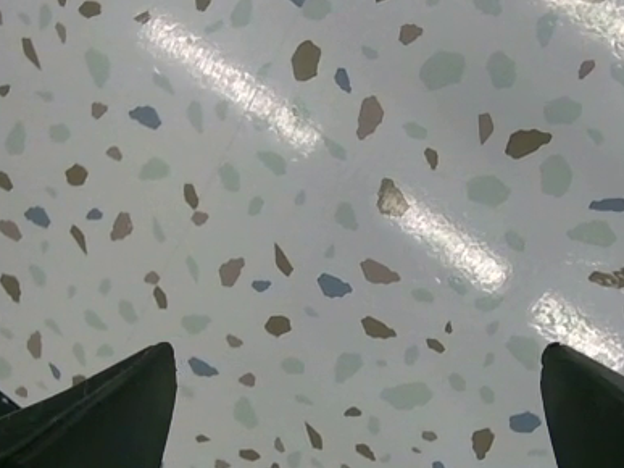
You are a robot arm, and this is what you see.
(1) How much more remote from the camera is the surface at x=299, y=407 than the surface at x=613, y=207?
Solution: ~8.7 centimetres
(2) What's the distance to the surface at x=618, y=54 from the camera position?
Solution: ~26.0 centimetres
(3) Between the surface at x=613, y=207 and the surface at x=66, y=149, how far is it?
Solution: ~29.4 centimetres
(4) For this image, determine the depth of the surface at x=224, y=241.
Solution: ~35.2 centimetres
